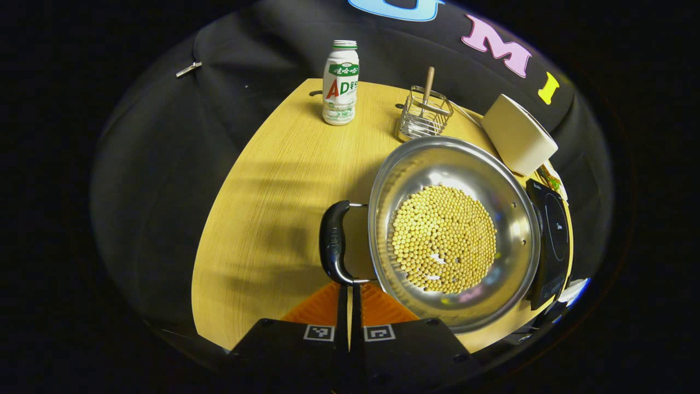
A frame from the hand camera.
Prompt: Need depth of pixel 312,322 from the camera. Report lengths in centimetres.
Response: 7.3

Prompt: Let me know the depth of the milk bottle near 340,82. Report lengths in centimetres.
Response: 21.6

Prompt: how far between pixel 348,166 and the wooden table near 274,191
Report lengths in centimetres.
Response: 11.9

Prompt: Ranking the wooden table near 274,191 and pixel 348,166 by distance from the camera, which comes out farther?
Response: pixel 348,166

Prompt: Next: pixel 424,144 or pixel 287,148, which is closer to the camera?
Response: pixel 424,144

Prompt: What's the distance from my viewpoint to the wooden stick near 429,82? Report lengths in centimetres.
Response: 25.4

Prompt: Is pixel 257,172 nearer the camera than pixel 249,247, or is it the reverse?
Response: pixel 249,247

